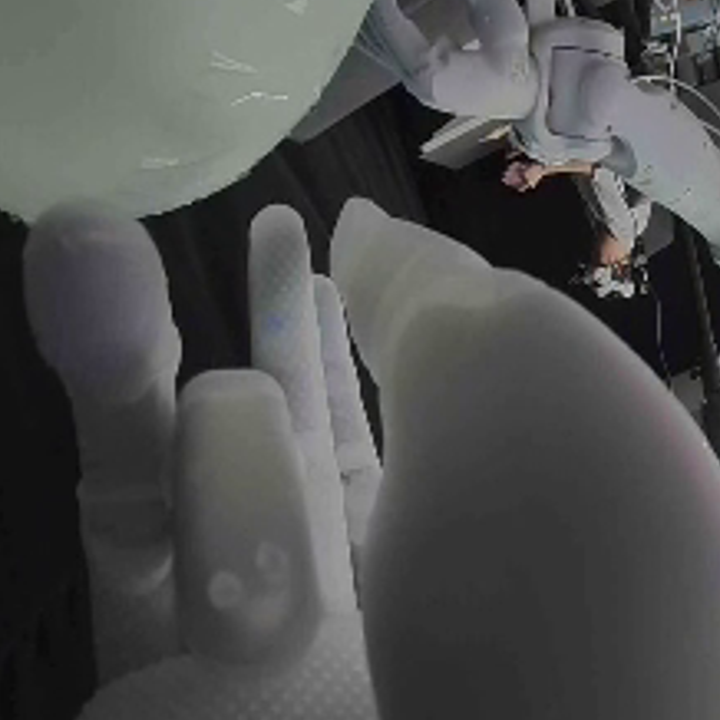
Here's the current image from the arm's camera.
the spot at column 189, row 90 depth value (mm): 88
farther target (the spot at column 308, row 8, the spot at column 150, row 4): spot at column 308, row 8
the spot at column 222, row 90 depth (from camera) (mm): 93
